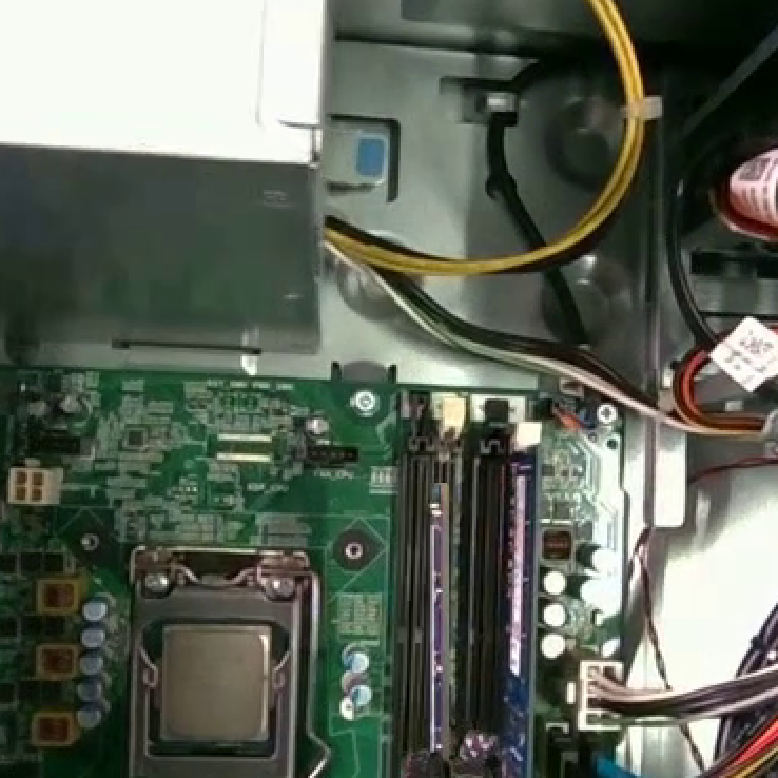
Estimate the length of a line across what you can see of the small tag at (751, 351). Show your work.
Real span ≈ 1.4 cm
Edge pixels: (731, 331), (777, 377)
Span in pixels = sqrt((777 - 731)^2 + (377 - 331)^2) = 65 px
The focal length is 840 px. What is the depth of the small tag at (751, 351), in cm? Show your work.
Depth = focal length * real span / span in pixels = 840 * 1.4 / 65 = 18.1 cm
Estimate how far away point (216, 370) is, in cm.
24.6
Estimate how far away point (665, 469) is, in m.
0.258
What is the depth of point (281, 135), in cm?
10.4
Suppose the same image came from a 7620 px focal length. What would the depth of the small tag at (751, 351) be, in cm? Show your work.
Depth = focal length * real span / span in pixels = 7620 * 1.4 / 65 = 164.1 cm
